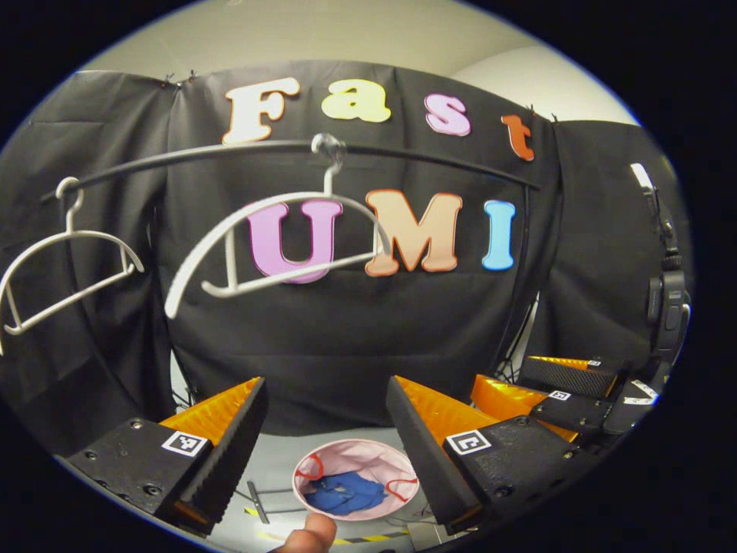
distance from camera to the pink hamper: 49.7 cm
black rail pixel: (297,147)
